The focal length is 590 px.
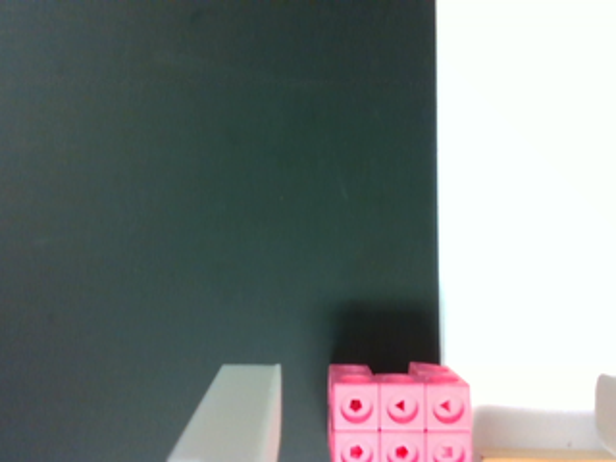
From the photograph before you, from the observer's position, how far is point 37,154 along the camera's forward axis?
0.294m

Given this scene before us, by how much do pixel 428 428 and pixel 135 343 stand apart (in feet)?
0.475

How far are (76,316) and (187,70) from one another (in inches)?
5.27

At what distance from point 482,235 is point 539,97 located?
0.248 ft

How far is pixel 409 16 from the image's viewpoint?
0.298 metres

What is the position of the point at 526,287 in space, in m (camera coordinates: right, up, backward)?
(0.109, -0.029, -0.298)

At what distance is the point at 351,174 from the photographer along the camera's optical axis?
0.296 meters

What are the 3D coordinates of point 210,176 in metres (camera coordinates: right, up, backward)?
(-0.049, 0.027, -0.295)

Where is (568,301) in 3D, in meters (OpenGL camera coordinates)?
(0.130, -0.036, -0.298)

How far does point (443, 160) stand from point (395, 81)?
46 mm

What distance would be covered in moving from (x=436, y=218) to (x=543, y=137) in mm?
68

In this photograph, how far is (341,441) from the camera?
254 millimetres

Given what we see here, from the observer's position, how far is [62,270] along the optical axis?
293 millimetres

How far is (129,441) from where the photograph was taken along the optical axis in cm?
29.2

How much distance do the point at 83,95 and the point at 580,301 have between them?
26.8 centimetres

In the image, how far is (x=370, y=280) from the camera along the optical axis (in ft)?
0.969

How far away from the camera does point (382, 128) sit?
0.974 feet

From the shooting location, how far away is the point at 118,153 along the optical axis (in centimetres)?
29.4
